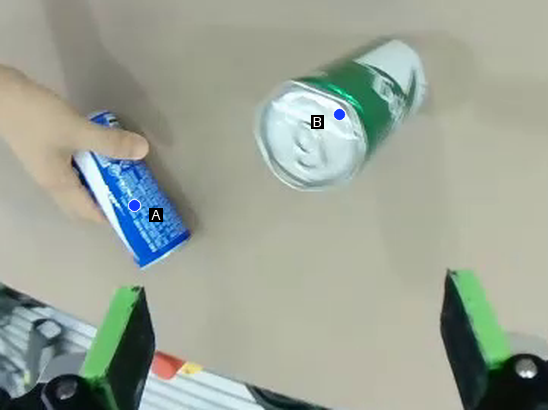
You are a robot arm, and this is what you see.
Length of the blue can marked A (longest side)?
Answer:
Best guess, 97 millimeters.
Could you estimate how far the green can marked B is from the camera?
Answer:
The camera is 233 millimeters from the green can marked B.
